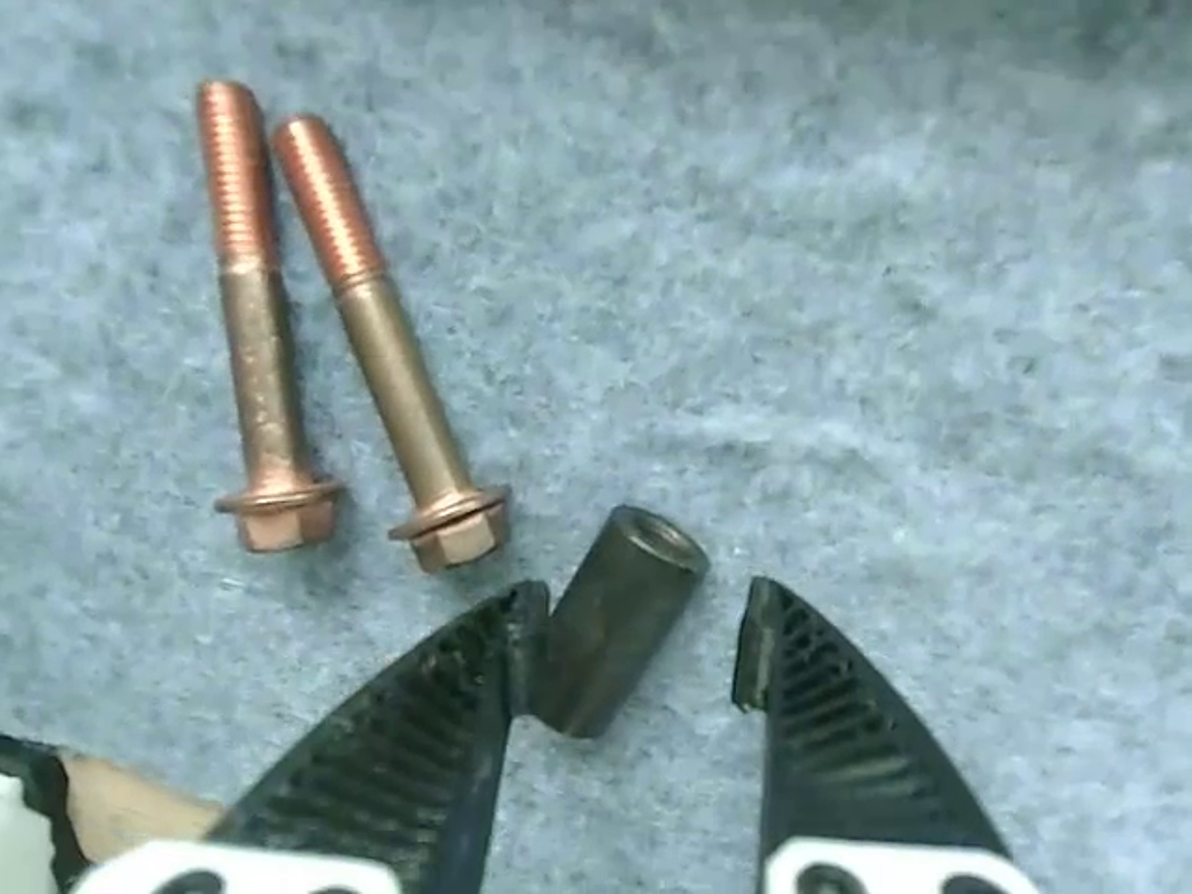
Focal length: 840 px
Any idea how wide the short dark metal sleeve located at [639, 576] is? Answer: 17 mm
